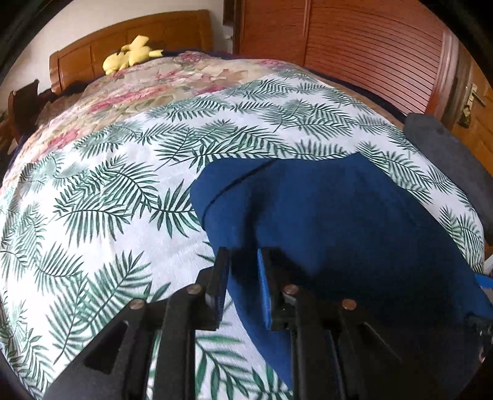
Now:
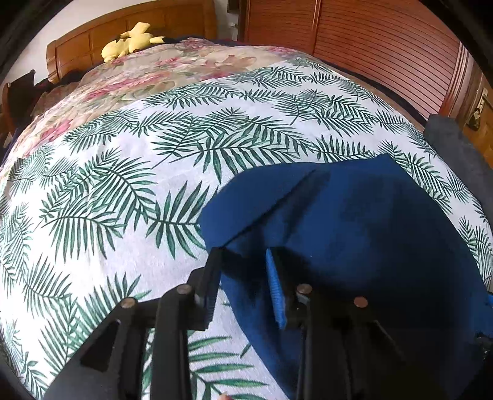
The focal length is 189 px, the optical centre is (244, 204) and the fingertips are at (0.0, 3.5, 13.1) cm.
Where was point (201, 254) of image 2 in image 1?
[192, 234]
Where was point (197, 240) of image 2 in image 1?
[190, 223]
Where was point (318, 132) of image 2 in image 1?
[298, 137]
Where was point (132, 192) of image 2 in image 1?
[138, 189]
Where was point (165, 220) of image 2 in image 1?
[165, 209]
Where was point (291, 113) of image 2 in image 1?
[275, 122]
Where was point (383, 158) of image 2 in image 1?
[355, 156]
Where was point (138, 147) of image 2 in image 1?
[142, 153]
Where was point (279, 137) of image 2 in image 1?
[262, 143]
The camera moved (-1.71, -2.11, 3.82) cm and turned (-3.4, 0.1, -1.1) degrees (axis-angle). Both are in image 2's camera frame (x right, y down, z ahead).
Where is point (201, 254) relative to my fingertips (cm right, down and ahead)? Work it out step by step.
Same point in image 1: (192, 234)
Lens distortion: small
With the camera's turn undone = (192, 234) rotated by (3.4, -0.1, 1.1) degrees = (192, 222)
Parallax in y = 222 - 254 = -32 px
Pixels from centre = 222 - 204 = 18 px
Depth = (focal length × move down - pixels from centre × move ahead) / parallax = (189 × (-2.11) - 18 × 3.82) / (-32) = (-398.79 - 68.76) / (-32) = -467.55 / (-32) = 14.6 cm
Right of the camera ≈ -3.5 cm
Down from the camera ≈ 4.0 cm
Offset = (right, down, depth) - fingertips = (-3.5, 4.0, 14.6) - (0.0, 3.5, 13.1) = (-3.5, 0.5, 1.5) cm
Is that point where the fingertips would close? maybe
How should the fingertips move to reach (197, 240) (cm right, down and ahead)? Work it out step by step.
Same point in image 1: (190, 223)
Lens distortion: small
With the camera's turn undone = (190, 223) rotated by (3.4, -0.1, 1.1) degrees = (190, 211)
Parallax in y = 211 - 240 = -29 px
Pixels from centre = 211 - 204 = 7 px
Depth = (focal length × move down - pixels from centre × move ahead) / parallax = (189 × (-2.11) - 7 × 3.82) / (-29) = (-398.79 - 26.74) / (-29) = -425.53 / (-29) = 14.7 cm
Right of the camera = (x - centre x) × depth / focal length = (197 - 244) × 14.7 / 189 = -3.7 cm
Down from the camera = (y - centre y) × depth / focal length = (240 - 204) × 14.7 / 189 = 2.8 cm
Offset = (right, down, depth) - fingertips = (-3.7, 2.8, 14.7) - (0.0, 3.5, 13.1) = (-3.7, -0.7, 1.6) cm
Is that point where the fingertips would close? no
